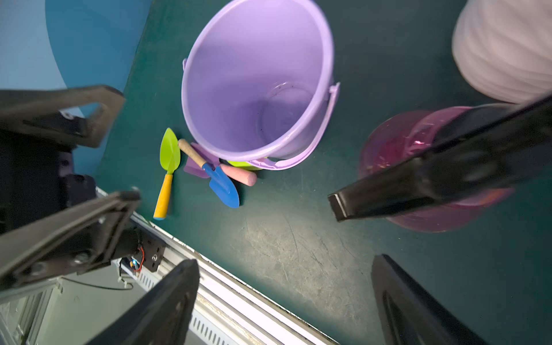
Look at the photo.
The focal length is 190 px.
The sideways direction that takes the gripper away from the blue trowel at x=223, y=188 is right.
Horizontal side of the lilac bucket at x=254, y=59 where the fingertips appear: right
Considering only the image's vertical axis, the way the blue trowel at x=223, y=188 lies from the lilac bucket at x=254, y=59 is down.
